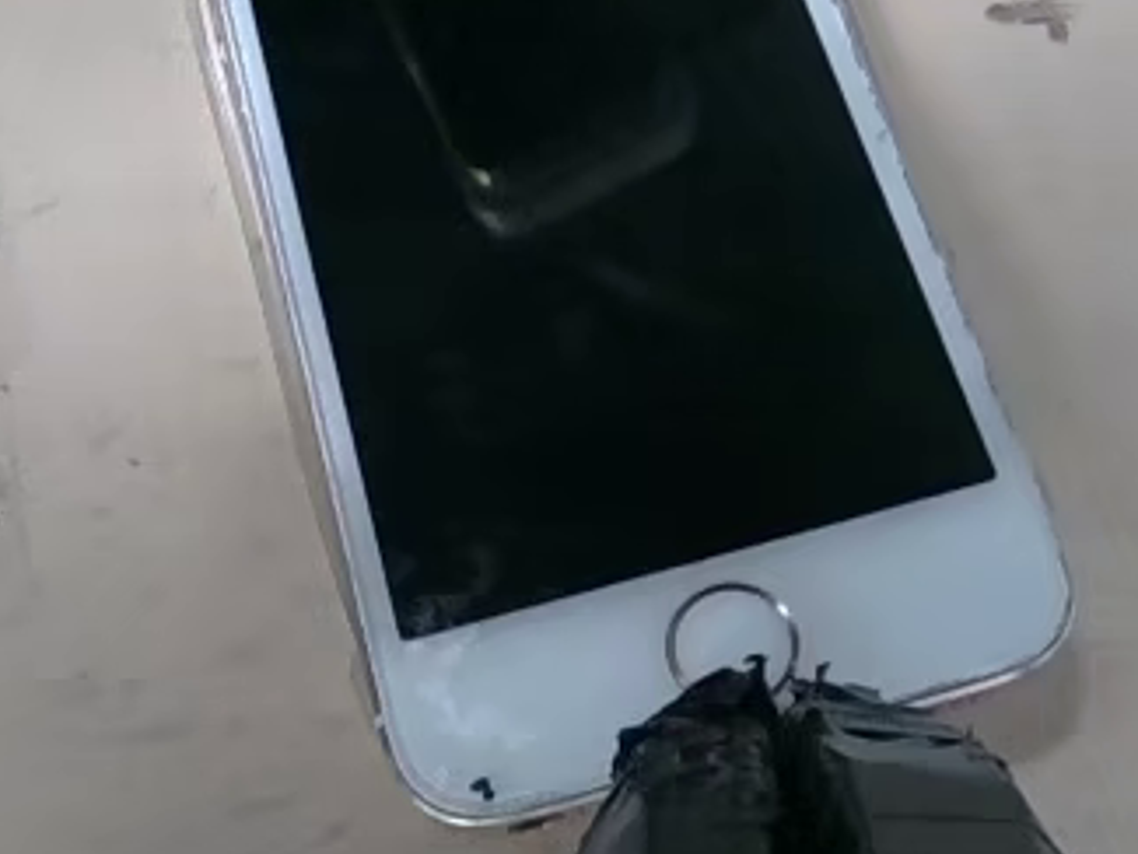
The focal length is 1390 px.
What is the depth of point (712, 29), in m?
0.13
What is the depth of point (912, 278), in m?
0.12
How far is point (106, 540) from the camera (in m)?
0.12
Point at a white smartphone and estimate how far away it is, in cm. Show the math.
Pixel: (635, 376)
Edge pixels: (282, 317), (897, 150)
Span in the image = sqrt((897 - 282)^2 + (317 - 150)^2) = 637 px
Real span ≈ 5.8 cm
Distance = focal length * real span / span in the image = 1390 * 5.8 / 637 = 12.7 cm
